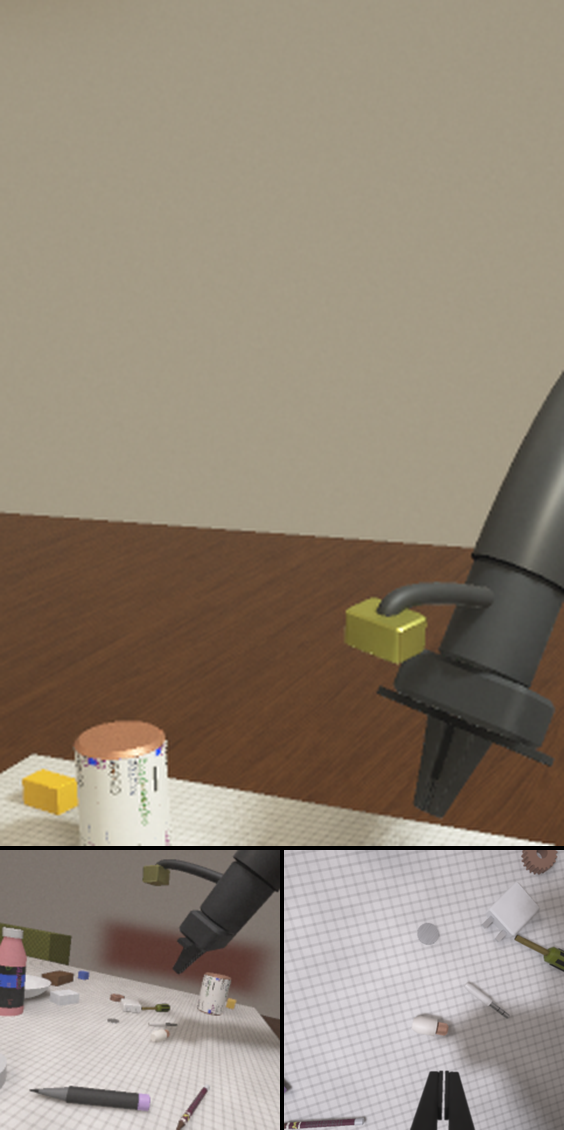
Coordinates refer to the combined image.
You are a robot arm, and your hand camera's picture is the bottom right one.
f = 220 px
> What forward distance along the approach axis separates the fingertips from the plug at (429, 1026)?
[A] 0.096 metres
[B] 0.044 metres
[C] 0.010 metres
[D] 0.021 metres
[A] 0.096 metres
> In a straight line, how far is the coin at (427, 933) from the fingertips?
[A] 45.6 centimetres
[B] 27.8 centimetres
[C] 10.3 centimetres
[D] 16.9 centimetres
[D] 16.9 centimetres
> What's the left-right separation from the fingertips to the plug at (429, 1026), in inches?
0.7 inches to the left
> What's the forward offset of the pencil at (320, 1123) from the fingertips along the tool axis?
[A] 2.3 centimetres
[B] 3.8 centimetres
[B] 3.8 centimetres
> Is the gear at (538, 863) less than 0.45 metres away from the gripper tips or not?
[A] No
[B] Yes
[B] Yes
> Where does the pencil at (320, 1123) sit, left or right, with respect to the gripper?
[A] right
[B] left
[B] left
